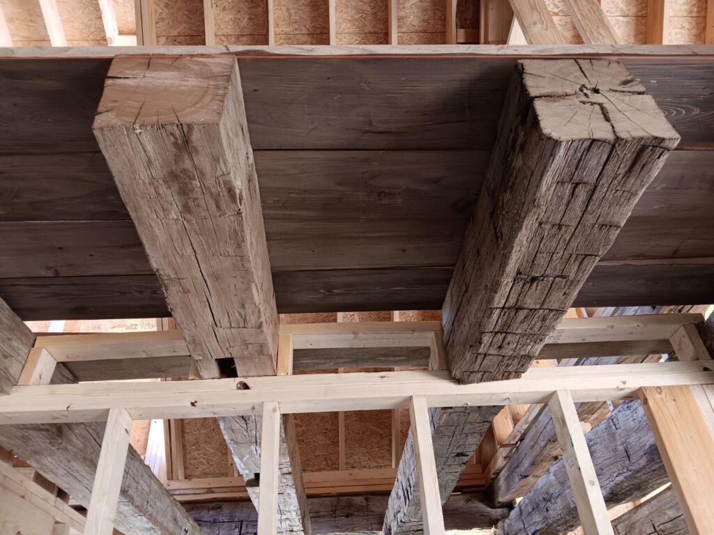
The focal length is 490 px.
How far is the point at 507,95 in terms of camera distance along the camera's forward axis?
1.01m

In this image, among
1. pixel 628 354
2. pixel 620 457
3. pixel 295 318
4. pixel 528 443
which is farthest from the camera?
pixel 295 318

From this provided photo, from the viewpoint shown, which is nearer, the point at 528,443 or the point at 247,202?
the point at 247,202

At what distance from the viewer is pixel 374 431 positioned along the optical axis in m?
4.46

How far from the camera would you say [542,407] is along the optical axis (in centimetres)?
284

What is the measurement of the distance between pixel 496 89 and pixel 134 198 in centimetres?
74

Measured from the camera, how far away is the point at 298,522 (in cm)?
254

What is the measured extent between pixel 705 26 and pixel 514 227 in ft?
10.2

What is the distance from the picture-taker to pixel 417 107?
103 centimetres

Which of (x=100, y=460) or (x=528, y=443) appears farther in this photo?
(x=528, y=443)

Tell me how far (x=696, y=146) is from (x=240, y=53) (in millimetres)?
1066

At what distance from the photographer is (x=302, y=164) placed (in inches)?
45.0

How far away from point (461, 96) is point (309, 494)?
3786 mm

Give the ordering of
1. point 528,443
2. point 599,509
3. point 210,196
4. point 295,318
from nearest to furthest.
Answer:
point 210,196
point 599,509
point 528,443
point 295,318

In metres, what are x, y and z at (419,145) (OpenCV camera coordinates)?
(0.14, -0.28, 1.11)

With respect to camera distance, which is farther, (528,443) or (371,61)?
(528,443)

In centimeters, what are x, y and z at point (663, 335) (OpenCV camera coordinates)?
(114, 25, 184)

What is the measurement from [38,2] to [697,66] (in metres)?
3.92

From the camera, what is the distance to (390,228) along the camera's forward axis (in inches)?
53.0

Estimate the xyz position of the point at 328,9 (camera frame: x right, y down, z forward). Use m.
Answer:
(-0.18, -1.62, 3.10)

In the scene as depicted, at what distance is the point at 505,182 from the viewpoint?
1.02 m

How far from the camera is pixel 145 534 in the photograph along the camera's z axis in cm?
235

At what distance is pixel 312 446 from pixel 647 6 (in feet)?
13.5
